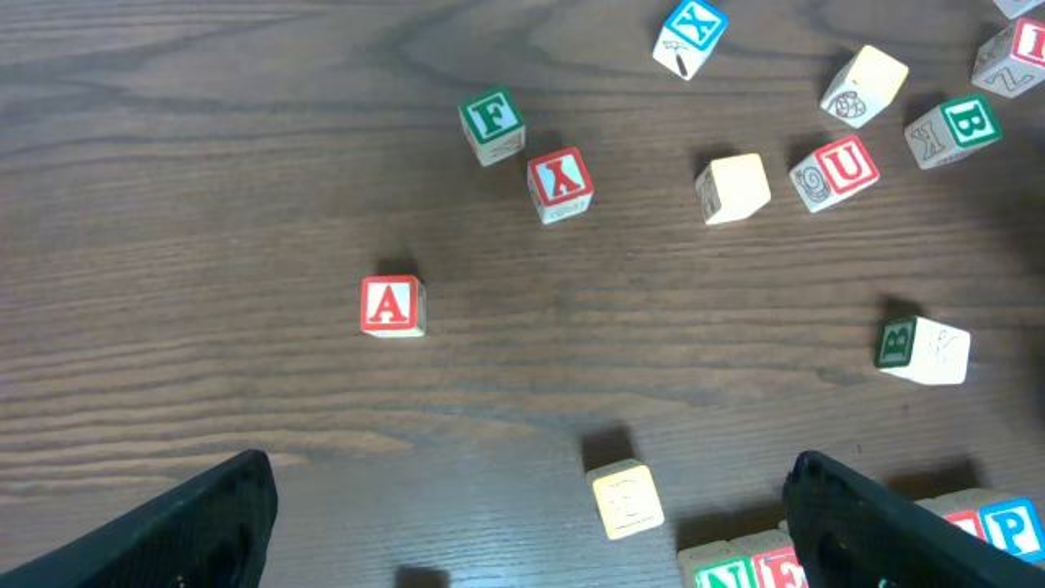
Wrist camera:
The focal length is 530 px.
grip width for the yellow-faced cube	3.2 centimetres
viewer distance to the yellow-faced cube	27.1 centimetres
